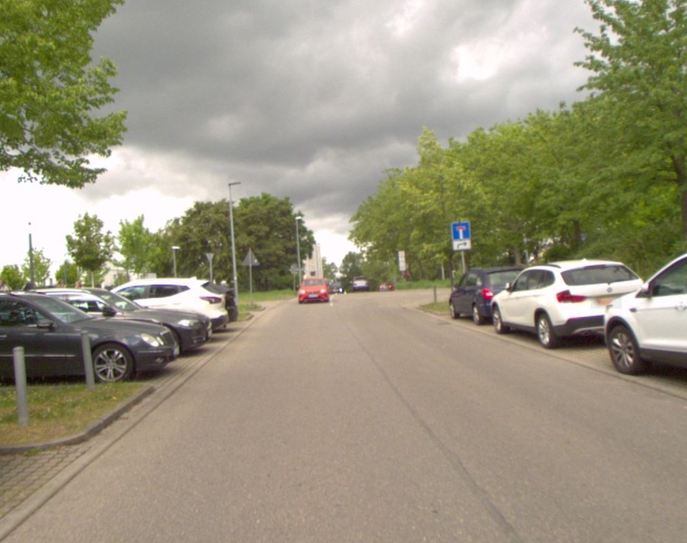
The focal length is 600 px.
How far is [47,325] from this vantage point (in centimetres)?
876

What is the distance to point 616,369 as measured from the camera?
27.2 feet

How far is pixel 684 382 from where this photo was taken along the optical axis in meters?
8.02

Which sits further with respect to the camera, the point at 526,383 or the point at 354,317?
the point at 354,317

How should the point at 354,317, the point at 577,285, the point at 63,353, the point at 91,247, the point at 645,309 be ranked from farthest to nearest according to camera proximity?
the point at 91,247, the point at 354,317, the point at 577,285, the point at 63,353, the point at 645,309

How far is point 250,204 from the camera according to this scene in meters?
66.8

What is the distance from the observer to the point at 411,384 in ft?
29.0

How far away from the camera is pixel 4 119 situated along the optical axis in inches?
228

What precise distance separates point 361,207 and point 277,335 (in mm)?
54807

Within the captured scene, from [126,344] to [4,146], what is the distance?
3332mm

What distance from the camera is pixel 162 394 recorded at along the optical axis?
8.66m

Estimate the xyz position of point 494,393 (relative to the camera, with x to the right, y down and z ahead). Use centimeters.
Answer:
(198, 162, 807)

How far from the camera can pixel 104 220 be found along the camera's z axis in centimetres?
3151

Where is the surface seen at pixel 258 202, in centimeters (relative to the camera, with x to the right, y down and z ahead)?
(-950, -753, 6506)

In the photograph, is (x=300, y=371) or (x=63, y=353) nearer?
(x=63, y=353)

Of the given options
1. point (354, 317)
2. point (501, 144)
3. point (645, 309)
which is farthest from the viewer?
point (501, 144)

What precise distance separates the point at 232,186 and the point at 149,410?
21.7 meters

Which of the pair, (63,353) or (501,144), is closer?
(63,353)

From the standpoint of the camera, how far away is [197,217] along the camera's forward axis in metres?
58.2

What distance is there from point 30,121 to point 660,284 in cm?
735

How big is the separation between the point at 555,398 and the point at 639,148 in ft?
36.9

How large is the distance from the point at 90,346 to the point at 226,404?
2.38 metres

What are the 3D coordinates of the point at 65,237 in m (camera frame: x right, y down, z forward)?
(-14.43, -1.75, 30.25)
